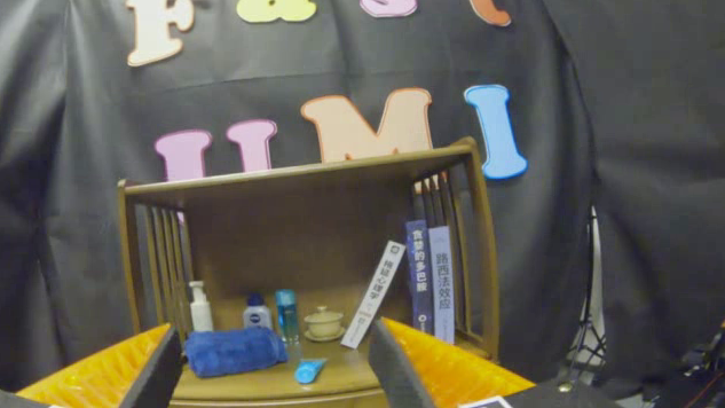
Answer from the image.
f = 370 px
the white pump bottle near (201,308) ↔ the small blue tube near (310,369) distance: 304mm
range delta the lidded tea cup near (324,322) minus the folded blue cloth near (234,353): 175mm
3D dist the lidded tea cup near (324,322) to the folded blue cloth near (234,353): 224mm
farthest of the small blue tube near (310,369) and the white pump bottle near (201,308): the white pump bottle
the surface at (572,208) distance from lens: 1107mm
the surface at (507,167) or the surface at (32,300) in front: the surface at (32,300)
